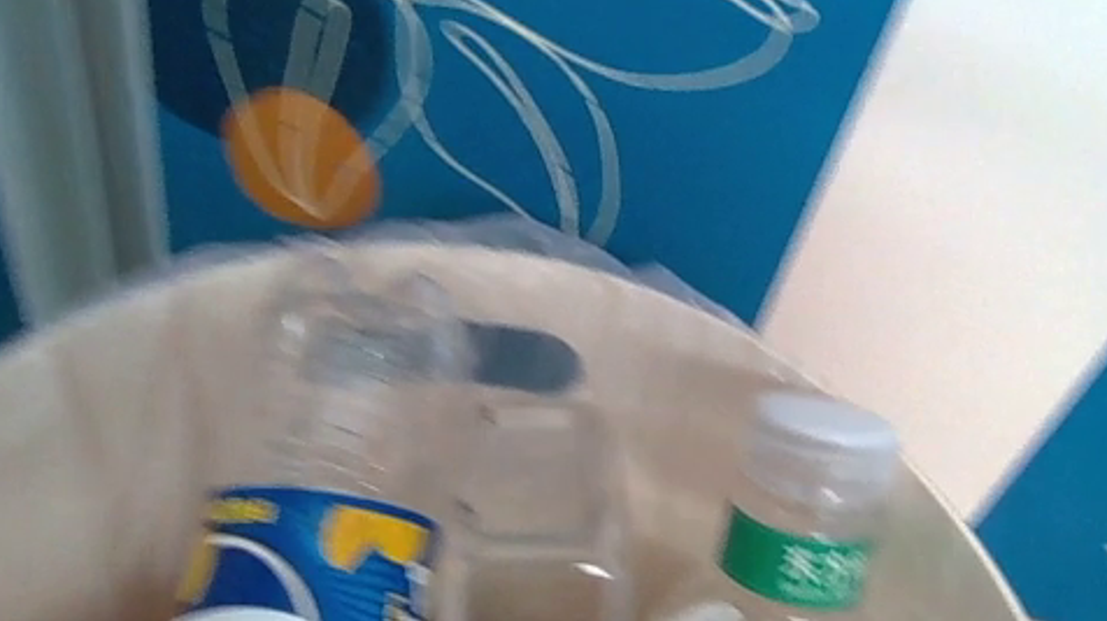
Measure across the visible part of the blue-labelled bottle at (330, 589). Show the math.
Physical span ≈ 5.3 cm
Endpoints: (190, 570), (425, 602)
Apparent span = √((425 - 190)² + (602 - 570)²) = 237 px
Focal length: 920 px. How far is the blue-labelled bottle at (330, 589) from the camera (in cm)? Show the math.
Depth = focal length × physical span / apparent span = 920 × 5.3 / 237 = 20.6 cm
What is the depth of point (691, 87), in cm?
30.4
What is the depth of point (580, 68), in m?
0.307
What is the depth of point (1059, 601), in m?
0.428
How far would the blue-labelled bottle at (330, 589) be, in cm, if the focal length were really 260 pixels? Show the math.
Depth = focal length × physical span / apparent span = 260 × 5.3 / 237 = 5.8 cm
